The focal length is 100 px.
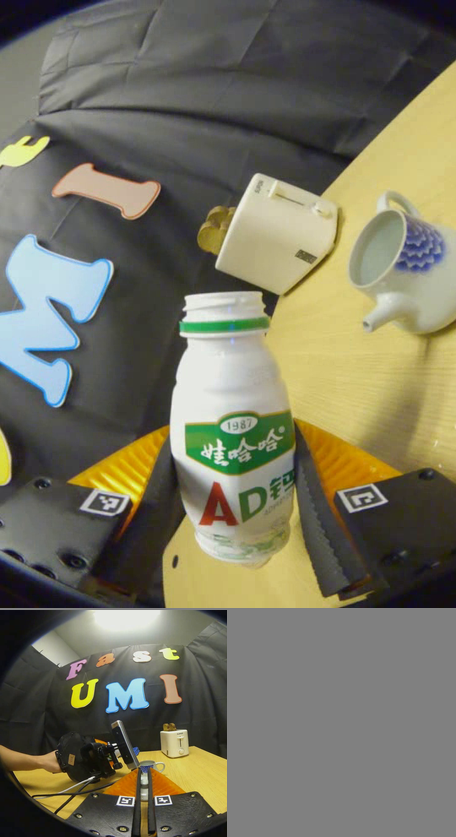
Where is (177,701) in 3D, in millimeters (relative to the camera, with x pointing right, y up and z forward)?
(497, 209, 653)

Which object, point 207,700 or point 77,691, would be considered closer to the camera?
point 207,700

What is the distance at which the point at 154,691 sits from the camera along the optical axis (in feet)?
2.35

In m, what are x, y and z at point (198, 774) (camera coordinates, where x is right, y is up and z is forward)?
(0.245, -0.183, 0.182)

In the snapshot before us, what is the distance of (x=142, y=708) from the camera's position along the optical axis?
72.4 centimetres

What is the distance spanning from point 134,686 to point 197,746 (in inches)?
29.77

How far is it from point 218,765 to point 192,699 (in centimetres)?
65.3

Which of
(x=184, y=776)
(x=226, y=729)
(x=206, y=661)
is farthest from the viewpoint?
(x=206, y=661)

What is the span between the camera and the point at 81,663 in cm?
104.6

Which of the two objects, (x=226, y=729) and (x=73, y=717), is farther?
(x=73, y=717)

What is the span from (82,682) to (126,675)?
1.516 ft

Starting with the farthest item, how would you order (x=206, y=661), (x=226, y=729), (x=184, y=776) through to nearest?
1. (x=206, y=661)
2. (x=226, y=729)
3. (x=184, y=776)

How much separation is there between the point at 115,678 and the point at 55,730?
2.813 ft

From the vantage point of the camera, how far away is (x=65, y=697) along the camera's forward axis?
0.96m

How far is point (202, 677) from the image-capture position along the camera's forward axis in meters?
0.50

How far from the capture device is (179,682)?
2.164 ft

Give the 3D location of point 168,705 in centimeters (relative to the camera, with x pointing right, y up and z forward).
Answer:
(41.5, 16.6, 67.8)

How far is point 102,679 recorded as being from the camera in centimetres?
87.9

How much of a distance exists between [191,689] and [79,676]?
114.9cm

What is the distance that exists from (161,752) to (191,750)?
8.18 inches

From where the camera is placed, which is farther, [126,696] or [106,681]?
[106,681]

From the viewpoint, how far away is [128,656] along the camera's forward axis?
0.87 metres

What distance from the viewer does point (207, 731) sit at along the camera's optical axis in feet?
1.57
